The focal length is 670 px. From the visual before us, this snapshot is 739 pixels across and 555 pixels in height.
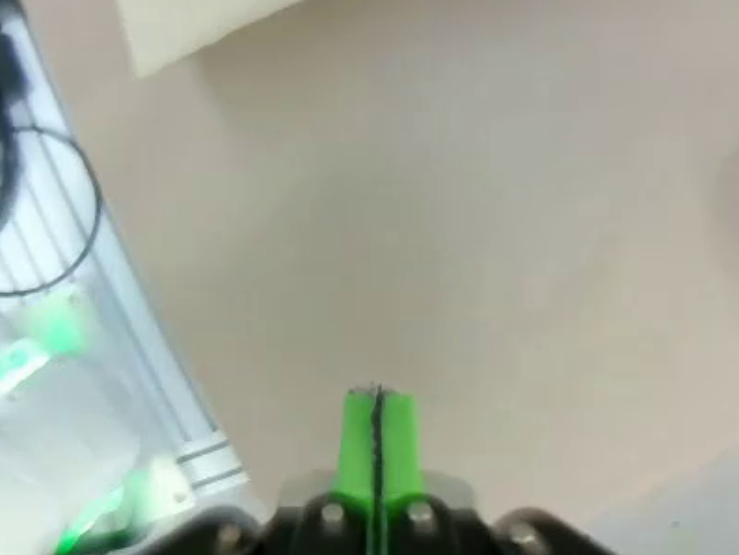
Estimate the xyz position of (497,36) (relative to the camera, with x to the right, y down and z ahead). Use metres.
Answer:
(0.077, -0.141, 0.377)

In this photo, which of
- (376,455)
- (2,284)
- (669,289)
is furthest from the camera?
(2,284)

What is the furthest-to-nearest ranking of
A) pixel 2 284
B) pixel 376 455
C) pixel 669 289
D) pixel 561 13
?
pixel 2 284, pixel 669 289, pixel 561 13, pixel 376 455

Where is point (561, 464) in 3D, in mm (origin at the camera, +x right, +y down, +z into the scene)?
(132, 129, 441)

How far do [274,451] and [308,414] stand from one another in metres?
0.037

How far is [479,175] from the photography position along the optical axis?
397 millimetres

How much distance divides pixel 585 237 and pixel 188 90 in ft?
0.848

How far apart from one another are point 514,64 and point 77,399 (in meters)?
0.426

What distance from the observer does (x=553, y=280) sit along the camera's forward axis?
0.412 m

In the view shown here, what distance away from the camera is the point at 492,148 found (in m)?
0.393

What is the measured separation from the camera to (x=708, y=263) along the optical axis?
1.341 ft

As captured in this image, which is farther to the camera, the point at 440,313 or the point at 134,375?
the point at 134,375

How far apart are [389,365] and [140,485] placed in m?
0.321

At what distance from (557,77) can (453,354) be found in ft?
0.599

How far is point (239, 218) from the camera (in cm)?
40.3

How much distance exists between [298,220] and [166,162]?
3.50 inches

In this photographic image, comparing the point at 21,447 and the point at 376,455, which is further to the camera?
the point at 21,447

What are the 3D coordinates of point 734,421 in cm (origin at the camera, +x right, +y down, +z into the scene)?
(26.6, 10.7, 43.6)

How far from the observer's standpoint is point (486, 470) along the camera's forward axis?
442 mm

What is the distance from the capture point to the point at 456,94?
385mm

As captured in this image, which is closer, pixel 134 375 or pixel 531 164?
pixel 531 164

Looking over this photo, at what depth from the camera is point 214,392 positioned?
42.9cm

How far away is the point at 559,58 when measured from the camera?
14.94 inches
